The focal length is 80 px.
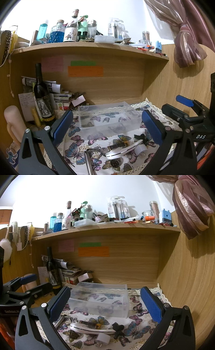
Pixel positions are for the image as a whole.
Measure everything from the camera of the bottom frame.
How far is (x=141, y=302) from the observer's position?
13.75 inches

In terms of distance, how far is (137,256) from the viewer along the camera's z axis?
46.8cm

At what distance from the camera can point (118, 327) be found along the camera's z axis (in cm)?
22.9

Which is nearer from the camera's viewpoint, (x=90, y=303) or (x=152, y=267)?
(x=90, y=303)

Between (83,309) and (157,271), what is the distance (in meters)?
0.47

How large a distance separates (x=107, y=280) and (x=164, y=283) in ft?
1.17

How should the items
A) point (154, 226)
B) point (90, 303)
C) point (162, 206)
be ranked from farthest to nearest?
1. point (162, 206)
2. point (90, 303)
3. point (154, 226)

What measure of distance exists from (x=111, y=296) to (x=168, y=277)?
319 mm

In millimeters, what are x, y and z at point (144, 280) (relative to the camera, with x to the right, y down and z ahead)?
(251, 104, 493)

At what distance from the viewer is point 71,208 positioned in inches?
19.22

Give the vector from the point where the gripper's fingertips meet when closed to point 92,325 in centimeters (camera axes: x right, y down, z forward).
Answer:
(-4.8, 18.0, 10.4)

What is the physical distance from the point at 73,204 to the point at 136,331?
824mm

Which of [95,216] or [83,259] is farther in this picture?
[83,259]

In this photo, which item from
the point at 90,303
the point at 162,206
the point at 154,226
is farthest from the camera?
the point at 162,206

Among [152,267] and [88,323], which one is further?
[152,267]

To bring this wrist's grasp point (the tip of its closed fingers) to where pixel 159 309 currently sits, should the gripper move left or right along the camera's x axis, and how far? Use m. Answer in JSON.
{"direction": "right", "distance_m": 0.050}

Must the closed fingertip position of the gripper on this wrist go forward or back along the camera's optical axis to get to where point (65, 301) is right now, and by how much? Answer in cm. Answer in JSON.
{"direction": "back", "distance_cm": 4.3}

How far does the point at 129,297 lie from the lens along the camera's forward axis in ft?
1.33

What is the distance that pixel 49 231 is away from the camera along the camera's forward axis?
34.6 centimetres

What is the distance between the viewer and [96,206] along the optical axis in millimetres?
458

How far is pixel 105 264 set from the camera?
1.704ft

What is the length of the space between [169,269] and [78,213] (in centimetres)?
58.2

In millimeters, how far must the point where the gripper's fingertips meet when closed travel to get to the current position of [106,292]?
363

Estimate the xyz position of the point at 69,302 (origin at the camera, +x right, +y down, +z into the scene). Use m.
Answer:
(-0.153, 0.164, 0.303)

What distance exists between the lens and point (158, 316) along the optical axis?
0.180ft

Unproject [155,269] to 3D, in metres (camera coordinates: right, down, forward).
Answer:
(0.315, 0.032, 0.461)

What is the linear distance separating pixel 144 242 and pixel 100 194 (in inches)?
17.84
